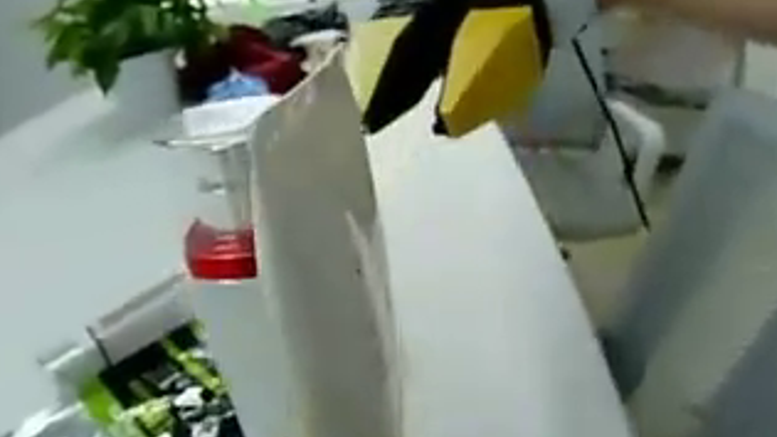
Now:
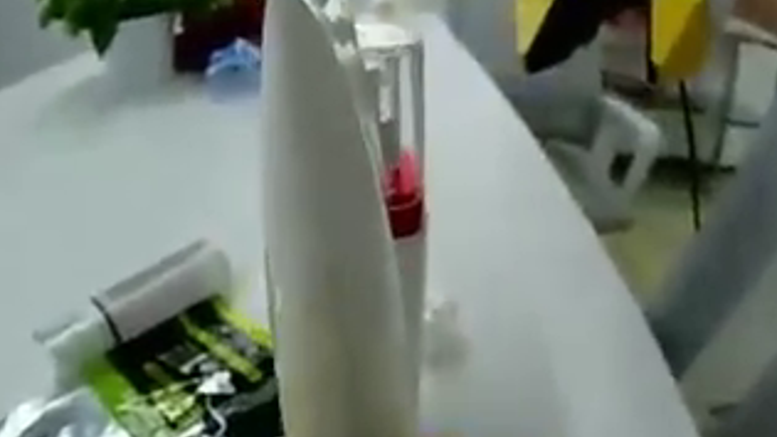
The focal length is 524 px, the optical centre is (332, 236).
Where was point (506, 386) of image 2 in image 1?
[449, 396]
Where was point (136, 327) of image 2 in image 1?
[123, 351]
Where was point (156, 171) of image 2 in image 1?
[154, 206]
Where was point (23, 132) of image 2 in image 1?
[36, 171]
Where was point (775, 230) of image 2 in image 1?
[719, 234]
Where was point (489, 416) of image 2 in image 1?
[429, 423]
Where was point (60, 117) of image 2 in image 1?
[70, 155]
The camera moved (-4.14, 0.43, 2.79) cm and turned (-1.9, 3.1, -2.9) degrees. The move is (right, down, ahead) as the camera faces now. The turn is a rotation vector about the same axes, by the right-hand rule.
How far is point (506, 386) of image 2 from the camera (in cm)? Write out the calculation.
Same point in image 1: (449, 396)
Lens distortion: too large to triangulate
Estimated depth ≈ 23.5 cm
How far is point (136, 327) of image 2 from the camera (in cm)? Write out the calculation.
Same point in image 1: (123, 351)
Lens distortion: too large to triangulate
Estimated depth ≈ 26.6 cm
